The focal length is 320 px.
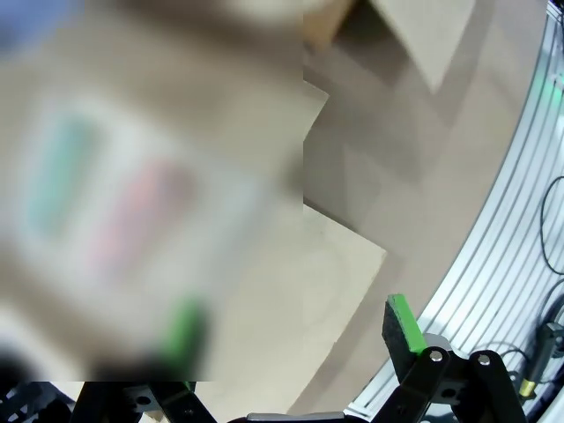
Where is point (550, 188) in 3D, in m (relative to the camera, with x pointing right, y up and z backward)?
(0.521, 0.055, -0.461)

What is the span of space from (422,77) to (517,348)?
0.535 metres

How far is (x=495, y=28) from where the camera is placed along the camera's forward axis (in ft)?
0.997

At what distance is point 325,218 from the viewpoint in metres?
0.323

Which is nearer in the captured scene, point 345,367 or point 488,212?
point 345,367

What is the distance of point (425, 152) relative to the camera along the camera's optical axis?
322 mm

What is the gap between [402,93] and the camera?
1.036 ft

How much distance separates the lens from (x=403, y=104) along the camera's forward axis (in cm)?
31.7

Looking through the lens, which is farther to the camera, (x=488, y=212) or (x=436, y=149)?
(x=488, y=212)

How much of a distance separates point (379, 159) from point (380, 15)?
17.5 centimetres

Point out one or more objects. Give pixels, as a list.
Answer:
- mint-green case (57,176)
- pink case (132,216)

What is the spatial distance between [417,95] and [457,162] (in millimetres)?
88

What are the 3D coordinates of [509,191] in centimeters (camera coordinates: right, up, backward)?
(40.2, 4.4, -46.3)

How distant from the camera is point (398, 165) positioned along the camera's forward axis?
32.4 centimetres

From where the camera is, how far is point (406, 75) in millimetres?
314

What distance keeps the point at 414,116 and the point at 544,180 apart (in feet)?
1.265

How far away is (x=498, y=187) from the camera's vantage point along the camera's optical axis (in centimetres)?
46.3
